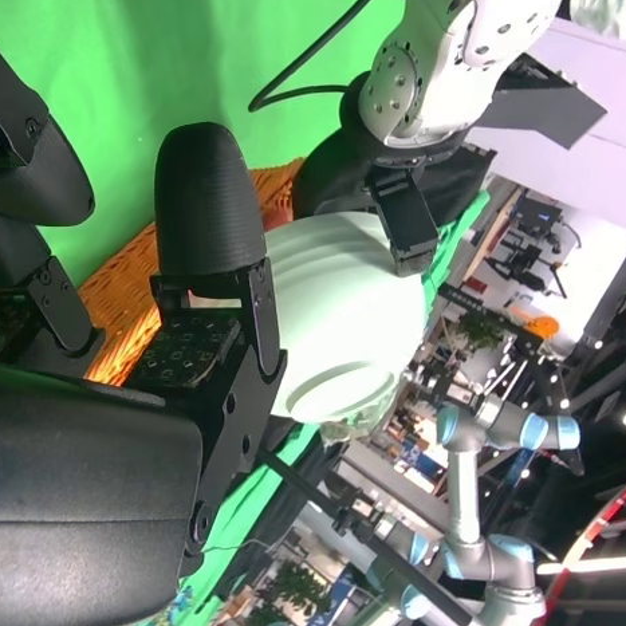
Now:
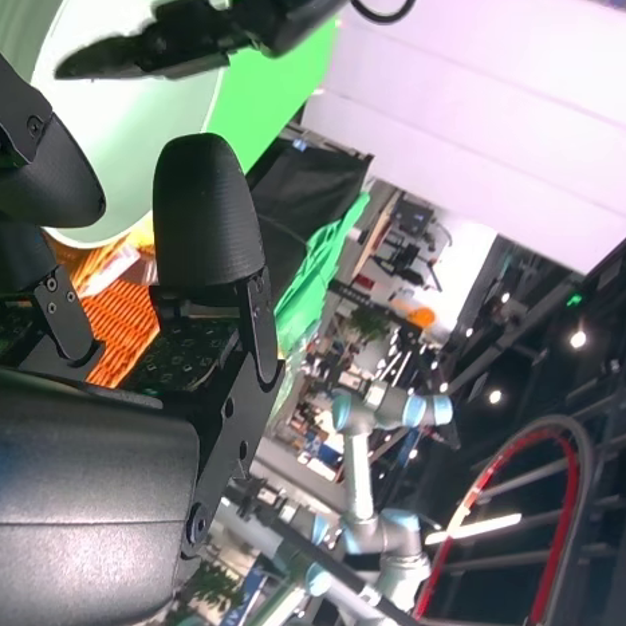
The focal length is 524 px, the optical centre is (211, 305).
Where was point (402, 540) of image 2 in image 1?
[513, 571]
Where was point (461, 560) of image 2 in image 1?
[580, 598]
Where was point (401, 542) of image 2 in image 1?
[511, 572]
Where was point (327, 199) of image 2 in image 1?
[441, 198]
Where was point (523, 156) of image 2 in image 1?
out of view
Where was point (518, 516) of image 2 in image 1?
out of view
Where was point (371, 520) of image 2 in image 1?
[477, 545]
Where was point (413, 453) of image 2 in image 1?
[525, 473]
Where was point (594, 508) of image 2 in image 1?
out of view
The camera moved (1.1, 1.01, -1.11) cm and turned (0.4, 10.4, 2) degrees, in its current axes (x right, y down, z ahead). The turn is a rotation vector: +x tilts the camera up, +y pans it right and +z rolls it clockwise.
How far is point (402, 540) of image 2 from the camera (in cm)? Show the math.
Same point in image 1: (513, 571)
Lens distortion: small
With the camera's turn undone = (513, 571) rotated by (-0.4, -10.4, -2) degrees = (406, 545)
Parallax in y = 545 − 540 = 5 px, too small to triangulate
Depth ≈ 164.1 cm
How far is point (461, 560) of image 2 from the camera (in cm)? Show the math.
Same point in image 1: (580, 598)
Lens distortion: small
With the camera's turn undone = (580, 598) rotated by (-0.4, -10.4, -2) degrees = (462, 563)
Parallax in y = 563 − 560 = 3 px, too small to triangulate
Depth ≈ 473.7 cm
